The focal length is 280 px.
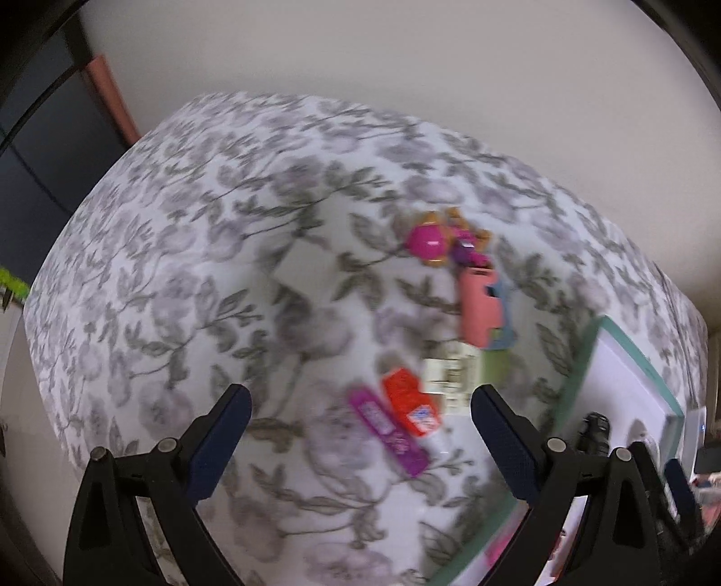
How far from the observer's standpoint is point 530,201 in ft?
0.897

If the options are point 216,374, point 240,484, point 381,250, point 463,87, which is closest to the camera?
point 240,484

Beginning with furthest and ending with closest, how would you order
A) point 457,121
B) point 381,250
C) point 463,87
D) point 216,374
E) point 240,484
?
point 457,121 → point 463,87 → point 381,250 → point 216,374 → point 240,484

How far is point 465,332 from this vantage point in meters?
0.208

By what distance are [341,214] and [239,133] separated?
0.864ft

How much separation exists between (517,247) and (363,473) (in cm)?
25.6

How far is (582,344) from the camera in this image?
0.204 metres

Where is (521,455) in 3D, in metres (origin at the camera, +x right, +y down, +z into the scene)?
(0.050, 0.045, 0.067)

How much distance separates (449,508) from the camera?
0.553ft

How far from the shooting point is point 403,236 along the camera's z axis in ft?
0.842

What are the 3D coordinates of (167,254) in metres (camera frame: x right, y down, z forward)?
(-0.223, -0.065, 0.263)

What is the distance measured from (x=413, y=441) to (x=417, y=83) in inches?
17.67

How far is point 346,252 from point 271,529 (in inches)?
10.01

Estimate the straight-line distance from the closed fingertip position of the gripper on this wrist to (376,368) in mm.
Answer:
85

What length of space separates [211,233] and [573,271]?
0.407m

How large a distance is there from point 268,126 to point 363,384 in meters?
0.398

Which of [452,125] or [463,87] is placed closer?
[463,87]

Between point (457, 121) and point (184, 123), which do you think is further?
point (184, 123)

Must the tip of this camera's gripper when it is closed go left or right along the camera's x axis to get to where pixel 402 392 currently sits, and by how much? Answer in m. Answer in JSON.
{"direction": "right", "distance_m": 0.031}

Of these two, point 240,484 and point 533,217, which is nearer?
point 240,484

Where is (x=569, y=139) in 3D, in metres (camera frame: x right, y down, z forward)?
(0.285, -0.231, 0.240)

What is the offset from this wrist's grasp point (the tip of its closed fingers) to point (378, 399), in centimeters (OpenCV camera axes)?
(1.5, 3.1, 6.8)

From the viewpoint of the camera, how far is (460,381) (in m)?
0.172

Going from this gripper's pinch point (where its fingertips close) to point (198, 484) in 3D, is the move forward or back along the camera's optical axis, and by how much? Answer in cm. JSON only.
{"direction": "back", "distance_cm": 7.0}

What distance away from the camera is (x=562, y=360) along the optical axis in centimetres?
20.6

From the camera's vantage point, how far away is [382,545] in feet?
0.522

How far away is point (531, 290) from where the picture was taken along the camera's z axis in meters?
0.232
